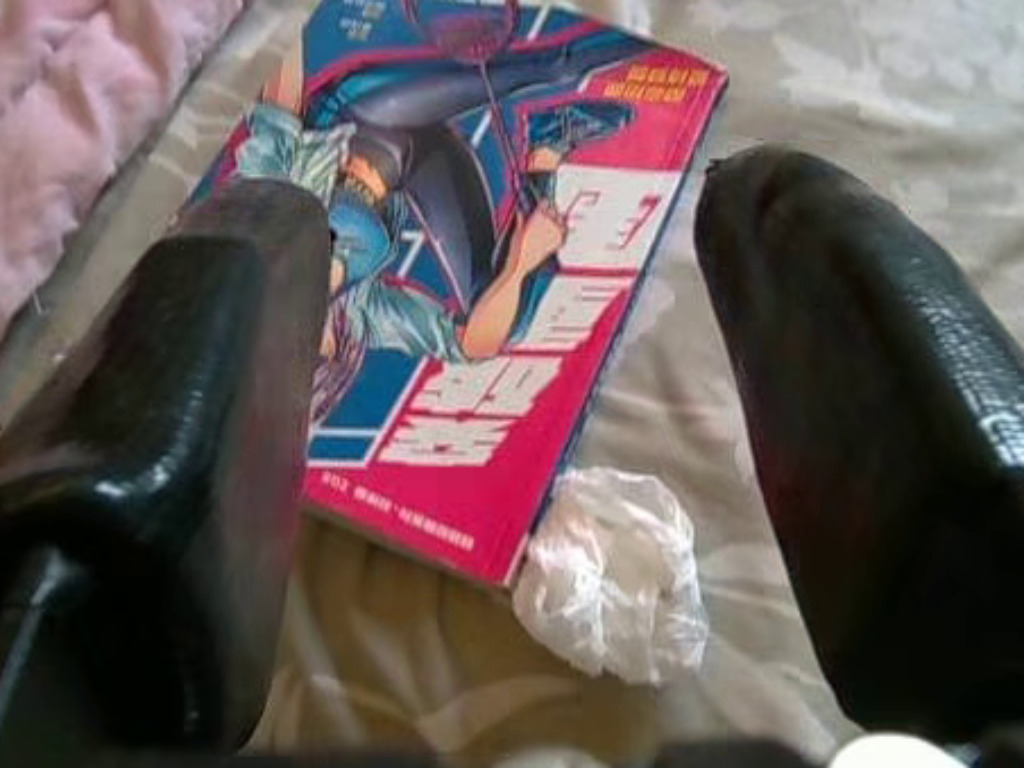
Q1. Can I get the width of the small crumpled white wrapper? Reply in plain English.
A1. The width across the small crumpled white wrapper works out to 4.7 cm.

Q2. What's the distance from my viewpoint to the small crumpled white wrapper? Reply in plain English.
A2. Looking through the camera, the small crumpled white wrapper is about 24.0 cm away.

